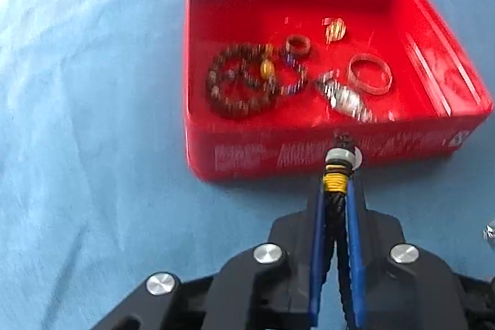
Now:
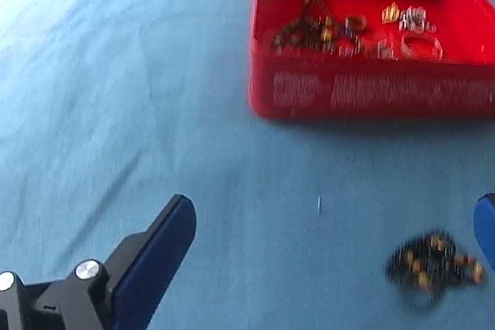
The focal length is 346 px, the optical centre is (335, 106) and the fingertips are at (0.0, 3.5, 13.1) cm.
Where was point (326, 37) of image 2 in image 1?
[267, 71]
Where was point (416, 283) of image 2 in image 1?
out of view
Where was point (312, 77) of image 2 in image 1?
[256, 146]
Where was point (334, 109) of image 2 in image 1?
[280, 168]
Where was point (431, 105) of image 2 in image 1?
[382, 155]
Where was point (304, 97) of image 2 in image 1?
[247, 162]
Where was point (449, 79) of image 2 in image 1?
[403, 133]
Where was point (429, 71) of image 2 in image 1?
[382, 129]
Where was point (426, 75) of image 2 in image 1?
[380, 132]
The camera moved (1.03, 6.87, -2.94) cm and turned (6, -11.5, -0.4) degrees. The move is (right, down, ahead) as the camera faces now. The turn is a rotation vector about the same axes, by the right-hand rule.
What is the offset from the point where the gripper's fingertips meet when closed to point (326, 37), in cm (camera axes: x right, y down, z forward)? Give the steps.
Same point in image 1: (267, 71)
Lens distortion: small
Without the rotation = (267, 71) rotated by (-6, 11.5, 0.4) degrees = (338, 108)
Parallax in y = 108 - 37 = 71 px
Pixels from centre = 108 - 106 = 2 px
Depth = (focal length · move down - pixels from centre · move ahead) / parallax = (346 · 6.87 - 2 · (-2.94)) / 71 = (2377.02 - (-5.88)) / 71 = 2382.9 / 71 = 33.6 cm
Right of the camera = (x - centre x) · depth / focal length = (326 - 335) · 33.6 / 346 = -0.9 cm
Down from the camera = (y - centre y) · depth / focal length = (37 - 106) · 33.6 / 346 = -6.7 cm
From the fingertips = (right, down, depth) - fingertips = (-0.9, -6.7, 33.6) - (0.0, 3.5, 13.1) = (-0.9, -10.2, 20.5) cm
Would closing now pinch that exact spot? no
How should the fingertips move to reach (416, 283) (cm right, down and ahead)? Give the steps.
Same point in image 1: out of view, so can't triangulate
Estimated depth ≈ 20.0 cm
Right of the camera ≈ 5.3 cm
Down from the camera ≈ 11.6 cm
From the fingertips = (right, down, depth) - fingertips = (5.3, 11.6, 20.0) - (0.0, 3.5, 13.1) = (5.3, 8.1, 6.9) cm
Would closing now pinch that exact spot? no
